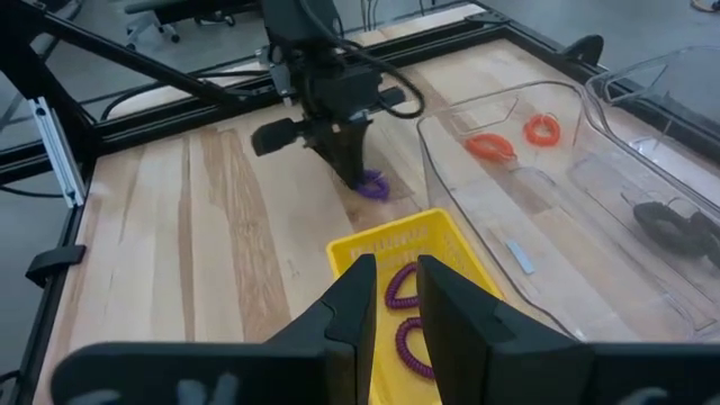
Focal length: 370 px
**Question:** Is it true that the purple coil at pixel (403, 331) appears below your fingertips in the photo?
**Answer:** yes

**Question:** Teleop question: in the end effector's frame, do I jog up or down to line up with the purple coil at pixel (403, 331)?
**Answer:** down

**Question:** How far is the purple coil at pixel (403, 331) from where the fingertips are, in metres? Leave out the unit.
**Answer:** 0.219

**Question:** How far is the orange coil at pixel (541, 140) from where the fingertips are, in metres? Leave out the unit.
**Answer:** 0.425

